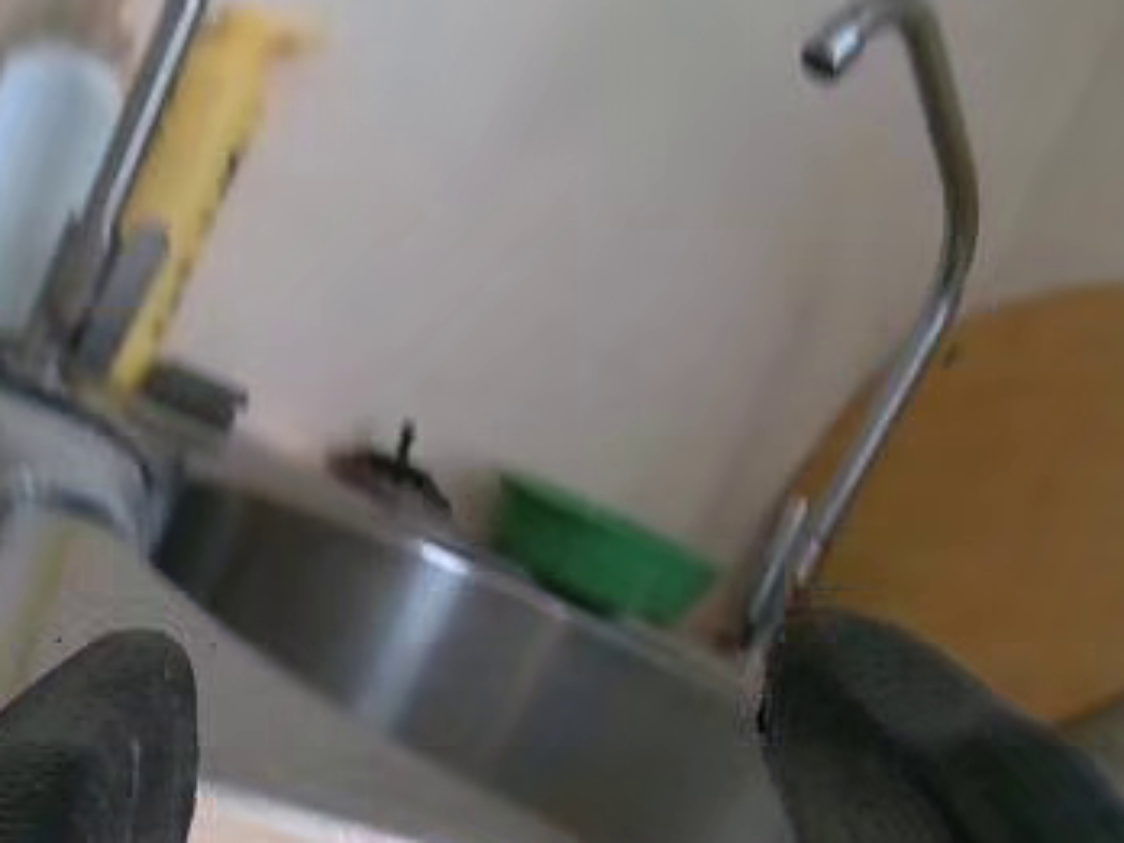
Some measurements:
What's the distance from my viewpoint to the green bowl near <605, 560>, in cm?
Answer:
Estimated at 68.8 centimetres.
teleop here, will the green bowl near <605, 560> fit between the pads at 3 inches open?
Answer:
yes
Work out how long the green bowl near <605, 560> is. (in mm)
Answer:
It comes to about 118 millimetres.
